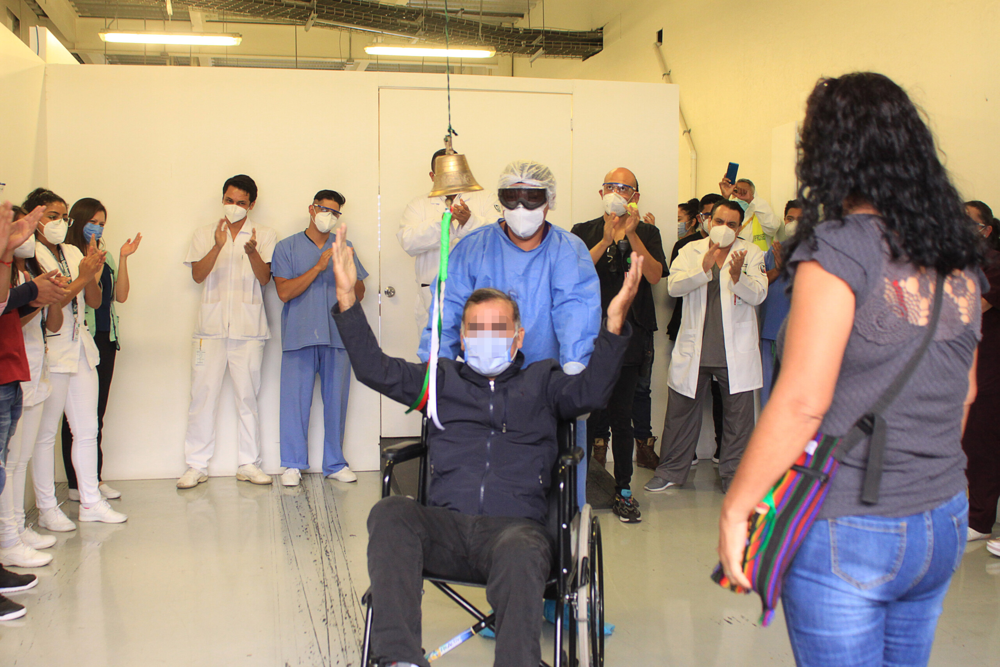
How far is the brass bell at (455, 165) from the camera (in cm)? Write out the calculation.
Opposite edges: (450, 135), (449, 195)
Real size ≈ 20.8 cm
Size in the image = sqrt((450 - 449)^2 + (195 - 135)^2) = 60 px
Focal length ≈ 760 px
Distance = focal length * real size / size in the image = 760 * 20.8 / 60 = 263.5 cm
